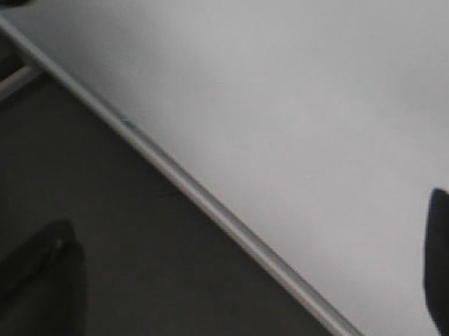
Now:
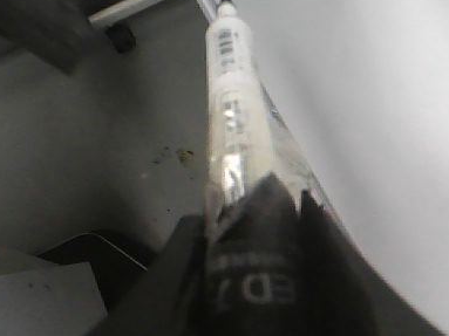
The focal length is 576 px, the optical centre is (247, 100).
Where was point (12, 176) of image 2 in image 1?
out of view
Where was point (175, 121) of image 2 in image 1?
[26, 222]
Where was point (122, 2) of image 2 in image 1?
out of view
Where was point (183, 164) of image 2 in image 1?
hidden
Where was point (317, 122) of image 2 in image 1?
[154, 110]
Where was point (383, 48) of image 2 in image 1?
[186, 34]
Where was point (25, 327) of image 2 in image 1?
out of view
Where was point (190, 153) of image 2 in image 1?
hidden
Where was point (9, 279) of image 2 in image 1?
out of view
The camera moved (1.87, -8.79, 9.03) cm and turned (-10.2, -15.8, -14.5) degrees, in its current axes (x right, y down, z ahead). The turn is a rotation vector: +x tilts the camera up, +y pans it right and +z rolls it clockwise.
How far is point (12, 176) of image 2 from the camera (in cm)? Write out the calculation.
Match in image 1: out of view, so can't triangulate
Depth ~ 112.8 cm
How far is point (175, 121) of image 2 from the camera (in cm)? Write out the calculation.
Match in image 1: (26, 222)
Lens distortion: small
Without the rotation = (26, 222) rotated by (10.2, 15.8, 14.5) degrees = (186, 79)
Parallax in y = 79 - 121 = -42 px
Pixels from centre = 79 - 100 = -21 px
Depth = (focal length * move down - pixels from centre * move ahead) / parallax = (576 * (-8.79) - (-21) * 9.03) / (-42) = (-5063.04 - (-189.63)) / (-42) = -4873.41 / (-42) = 116.0 cm
